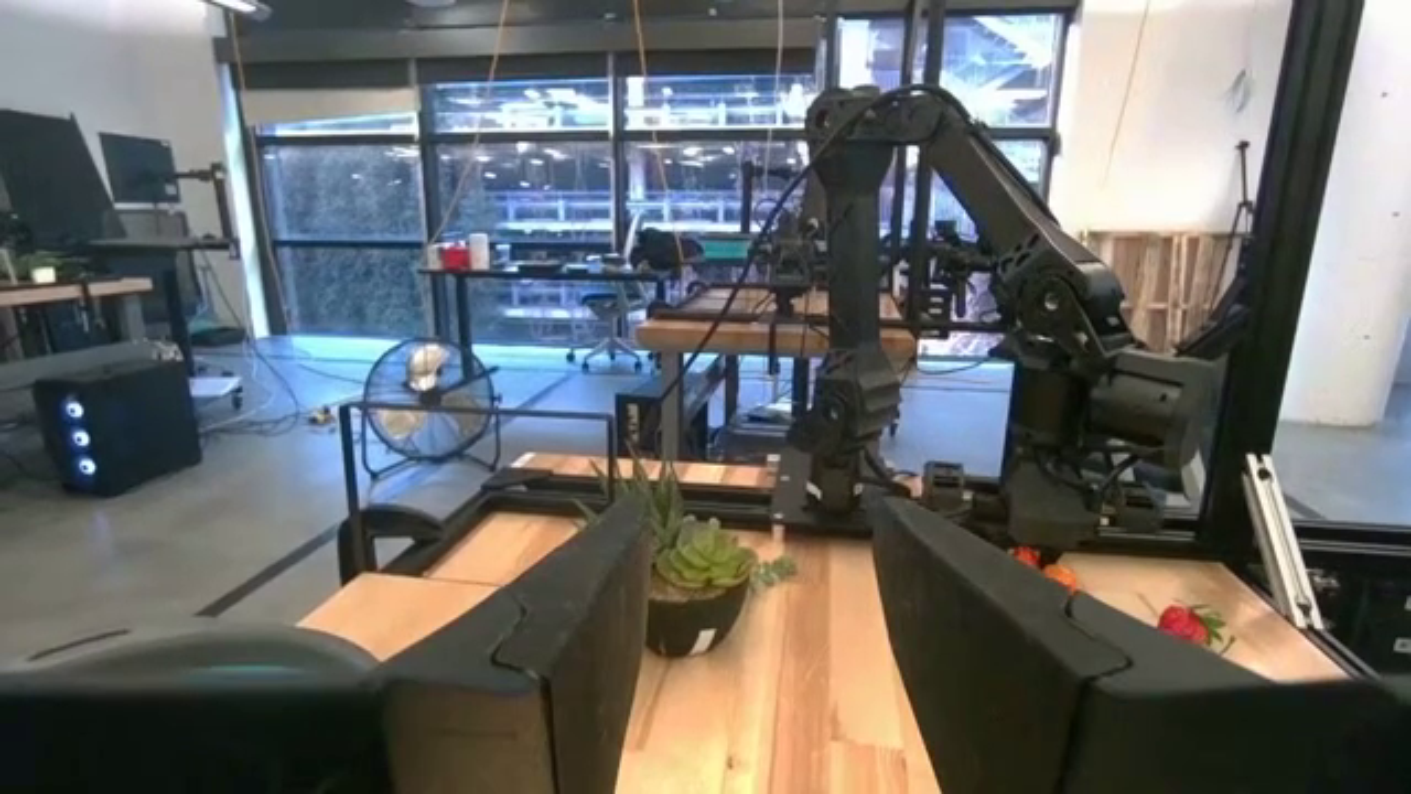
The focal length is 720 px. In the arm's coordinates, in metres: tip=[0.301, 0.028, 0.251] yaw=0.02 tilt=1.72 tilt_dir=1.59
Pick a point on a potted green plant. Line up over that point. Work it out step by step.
Potted green plant: pixel (708, 570)
Spot straight below the gripper: below the picture
Error right in the picture ≈ -0.012 m
Error up in the picture ≈ 0.373 m
Picture right, in the arm's axes = (cos(yaw), sin(yaw)) = (cos(0.02), sin(0.02)) = (1.000, 0.020)
Picture up, in the arm's axes = (-sin(yaw), cos(yaw)) = (-0.020, 1.000)
Move = error right × picture right + error up × picture up = -0.012 × (1.000, 0.020) + 0.373 × (-0.020, 1.000) = (-0.019, 0.373) m
Target = tip + move = (0.301, 0.028) + (-0.019, 0.373) = (0.282, 0.401) m
Length of the move = √((-0.019)² + 0.373²) = 0.373 m
Lined up before the move (within 0.02 m)? 0.373 ≥ 0.02, so no
